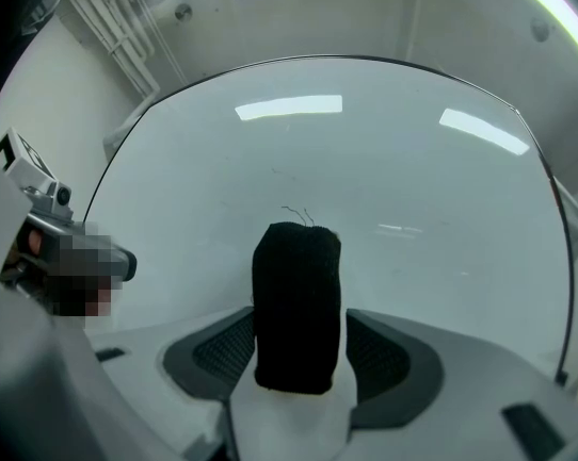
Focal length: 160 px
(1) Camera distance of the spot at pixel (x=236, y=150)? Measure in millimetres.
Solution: 207
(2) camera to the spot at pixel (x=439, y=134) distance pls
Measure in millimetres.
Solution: 147
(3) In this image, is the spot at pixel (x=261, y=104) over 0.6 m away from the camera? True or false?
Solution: false
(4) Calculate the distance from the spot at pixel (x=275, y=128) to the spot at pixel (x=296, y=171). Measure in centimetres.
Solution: 8.8
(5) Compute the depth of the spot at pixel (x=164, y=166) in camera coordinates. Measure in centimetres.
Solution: 24.5
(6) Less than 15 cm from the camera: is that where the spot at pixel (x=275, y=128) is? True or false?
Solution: false
